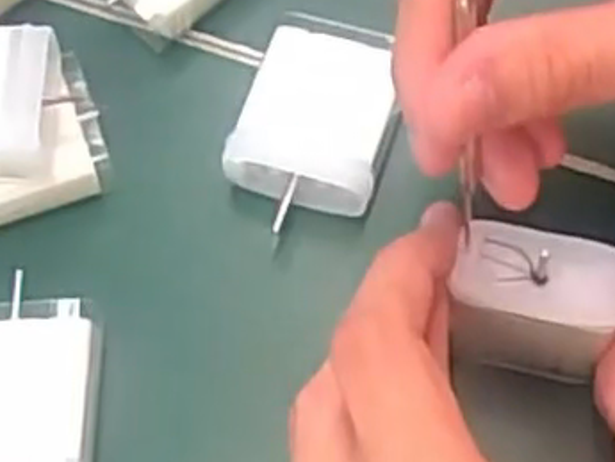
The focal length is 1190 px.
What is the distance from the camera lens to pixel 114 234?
33.7 cm

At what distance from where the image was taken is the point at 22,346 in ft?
1.012

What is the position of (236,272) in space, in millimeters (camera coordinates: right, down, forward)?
(-19, 11, 332)

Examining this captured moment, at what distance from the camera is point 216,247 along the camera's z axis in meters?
0.335

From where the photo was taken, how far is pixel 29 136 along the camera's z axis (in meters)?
0.321

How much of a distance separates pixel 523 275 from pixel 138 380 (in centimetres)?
10.8

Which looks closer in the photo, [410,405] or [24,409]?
[410,405]

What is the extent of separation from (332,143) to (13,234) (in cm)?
9.1

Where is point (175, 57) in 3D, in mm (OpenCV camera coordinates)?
(-40, -52, 361)

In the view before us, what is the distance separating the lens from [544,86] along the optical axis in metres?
0.232

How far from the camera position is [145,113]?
0.354 metres

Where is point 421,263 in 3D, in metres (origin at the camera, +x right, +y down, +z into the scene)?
(0.025, 0.007, 0.258)

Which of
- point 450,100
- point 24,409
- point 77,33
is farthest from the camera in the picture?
point 77,33

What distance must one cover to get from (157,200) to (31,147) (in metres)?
0.040

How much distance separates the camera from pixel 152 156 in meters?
0.349

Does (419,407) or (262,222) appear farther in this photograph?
(262,222)

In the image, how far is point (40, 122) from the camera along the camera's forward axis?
1.060 feet

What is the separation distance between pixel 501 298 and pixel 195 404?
0.298 ft

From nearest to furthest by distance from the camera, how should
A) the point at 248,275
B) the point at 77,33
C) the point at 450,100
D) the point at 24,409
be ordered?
the point at 450,100 → the point at 24,409 → the point at 248,275 → the point at 77,33

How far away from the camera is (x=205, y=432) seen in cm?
31.6
